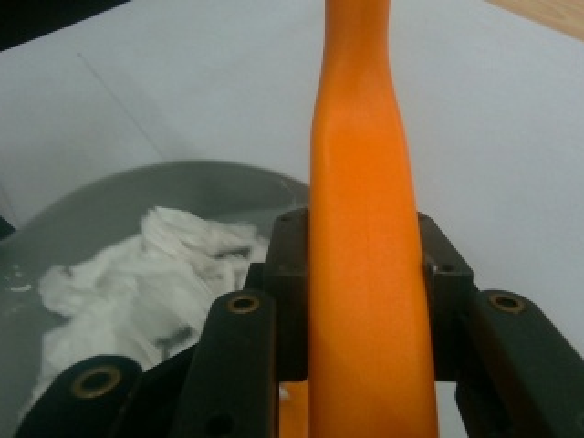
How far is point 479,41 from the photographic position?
29.6cm

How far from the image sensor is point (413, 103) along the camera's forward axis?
0.873 ft

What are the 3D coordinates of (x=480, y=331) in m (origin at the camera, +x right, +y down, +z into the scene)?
(0.032, 0.019, 0.066)

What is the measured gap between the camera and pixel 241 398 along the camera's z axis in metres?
0.051

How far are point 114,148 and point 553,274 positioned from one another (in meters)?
0.272

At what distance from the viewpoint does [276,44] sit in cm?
31.8

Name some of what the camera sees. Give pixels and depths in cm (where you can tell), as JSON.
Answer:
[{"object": "white paper scraps", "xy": [137, 274]}, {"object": "orange spatula handle", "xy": [367, 274], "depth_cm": 7.7}]

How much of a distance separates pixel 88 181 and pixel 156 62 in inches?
4.76

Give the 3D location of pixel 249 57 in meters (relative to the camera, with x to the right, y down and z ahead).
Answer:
(-0.033, -0.126, 0.312)

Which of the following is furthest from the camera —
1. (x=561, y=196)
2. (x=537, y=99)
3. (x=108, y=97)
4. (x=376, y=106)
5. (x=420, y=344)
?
(x=108, y=97)

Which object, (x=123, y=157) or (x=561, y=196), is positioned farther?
(x=123, y=157)

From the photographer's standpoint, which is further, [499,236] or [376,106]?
[499,236]

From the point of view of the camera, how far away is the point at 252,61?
1.013 ft

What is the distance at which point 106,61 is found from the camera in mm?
329

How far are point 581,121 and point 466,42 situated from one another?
10.5 cm

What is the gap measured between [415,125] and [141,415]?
0.238 meters

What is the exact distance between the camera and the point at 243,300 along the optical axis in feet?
0.243

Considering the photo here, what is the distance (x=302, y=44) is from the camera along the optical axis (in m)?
0.315
